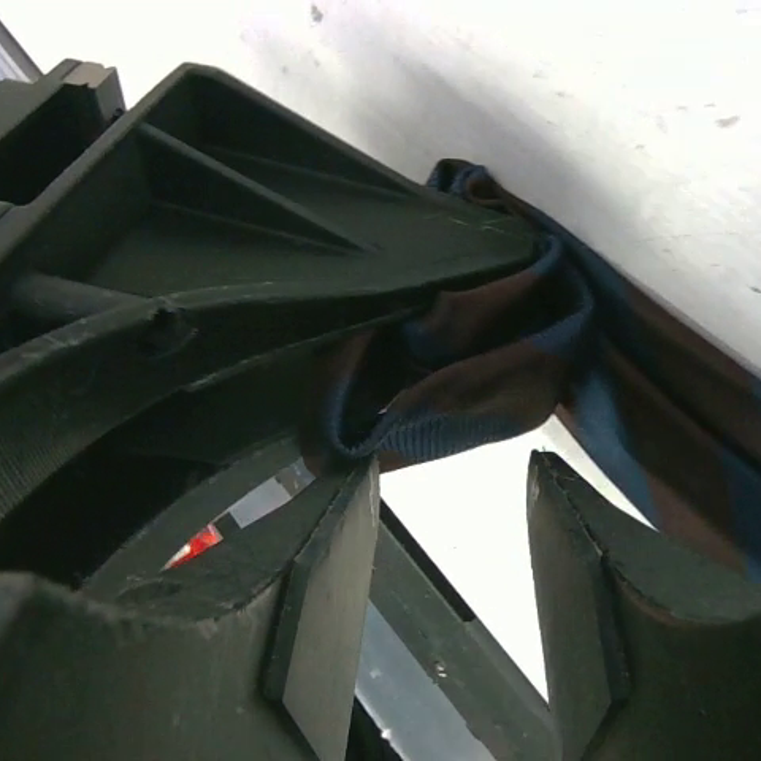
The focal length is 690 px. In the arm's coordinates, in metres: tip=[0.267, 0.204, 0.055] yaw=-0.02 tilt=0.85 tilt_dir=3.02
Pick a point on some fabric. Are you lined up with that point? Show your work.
Fabric: at (550, 341)
Going straight down, the gripper lands at: (496, 431)
Offset right in the image ~ 0.003 m
Offset up in the image ~ 0.022 m
Image right, in the arm's axes = (cos(yaw), sin(yaw)) = (cos(-0.02), sin(-0.02)) = (1.000, -0.020)
Image up, in the arm's axes = (-sin(yaw), cos(yaw)) = (0.020, 1.000)
Move = offset right * image right + offset up * image up = 0.003 * (1.000, -0.020) + 0.022 * (0.020, 1.000) = (0.003, 0.022) m
Target = tip + move = (0.267, 0.204) + (0.003, 0.022) = (0.270, 0.226) m
Distance to move = sqrt(0.003**2 + 0.022**2) = 0.022 m
Lined up (within 0.02 m)? 0.022 >= 0.02, so no
